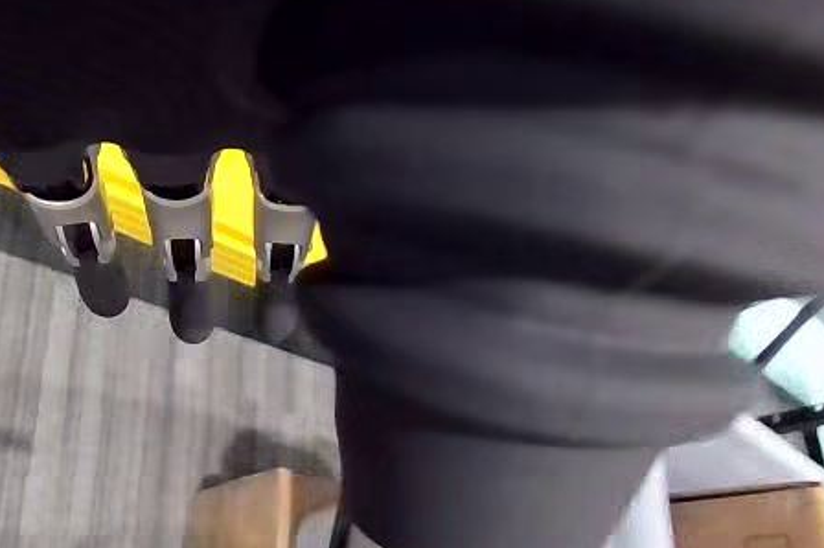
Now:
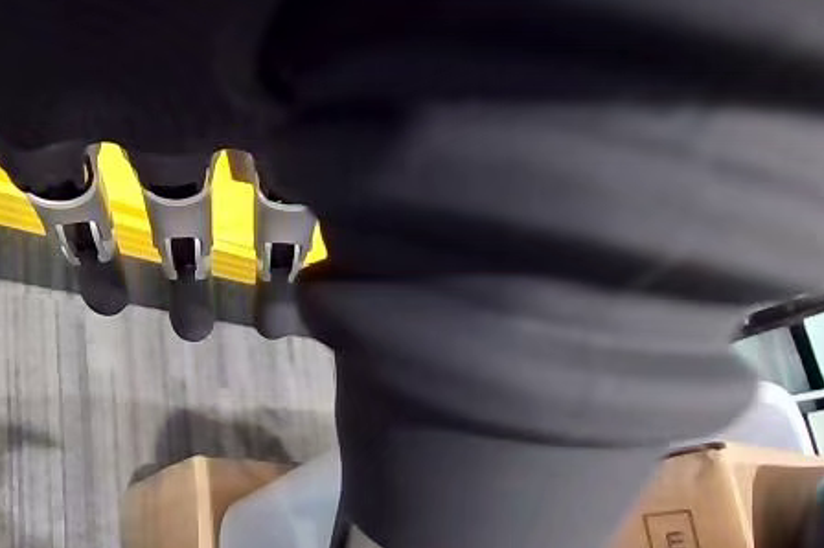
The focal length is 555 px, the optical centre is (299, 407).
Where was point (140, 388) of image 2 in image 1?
[216, 405]
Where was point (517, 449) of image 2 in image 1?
on the gripper
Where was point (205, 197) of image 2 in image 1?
on the gripper
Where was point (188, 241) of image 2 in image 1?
on the gripper
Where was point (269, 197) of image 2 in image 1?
on the gripper
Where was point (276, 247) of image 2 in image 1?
on the gripper
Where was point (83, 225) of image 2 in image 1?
on the gripper
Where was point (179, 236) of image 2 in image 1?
on the gripper
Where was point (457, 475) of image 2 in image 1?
on the gripper
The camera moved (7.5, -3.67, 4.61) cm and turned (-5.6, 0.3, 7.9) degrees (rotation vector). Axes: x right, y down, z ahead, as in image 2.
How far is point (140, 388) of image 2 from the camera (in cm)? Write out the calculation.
In image 1: (216, 405)
Lens distortion: small
Corrected for the turn = (216, 405) rotated by (5.6, -0.3, -7.9) degrees = (209, 362)
Parallax in x = 209 - 140 = 69 px
Pixels from centre = 209 - 299 = -90 px
Depth = (focal length * move right - pixels from centre * move ahead) / parallax = (555 * 7.5 - (-90) * 4.61) / 69 = (4162.5 - (-414.9)) / 69 = 4577.4 / 69 = 66.3 cm
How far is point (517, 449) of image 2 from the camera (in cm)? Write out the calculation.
In image 1: it moves with the camera, so can't triangulate
Estimated depth: about 6.6 cm
